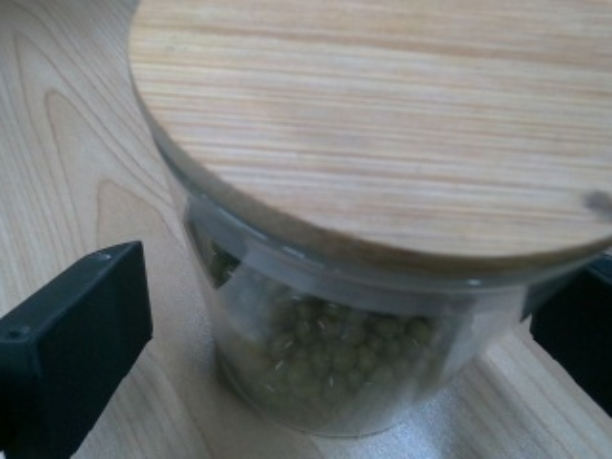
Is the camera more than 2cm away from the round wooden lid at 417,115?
yes
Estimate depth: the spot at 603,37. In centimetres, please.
about 6.7cm
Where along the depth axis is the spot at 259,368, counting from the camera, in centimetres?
about 8.6cm
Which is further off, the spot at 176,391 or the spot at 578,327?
the spot at 176,391
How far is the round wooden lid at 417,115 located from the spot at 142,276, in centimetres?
about 6.0cm
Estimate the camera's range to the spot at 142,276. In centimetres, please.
about 8.3cm
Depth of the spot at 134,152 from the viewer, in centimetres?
about 16.2cm
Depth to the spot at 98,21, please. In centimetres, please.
about 22.0cm
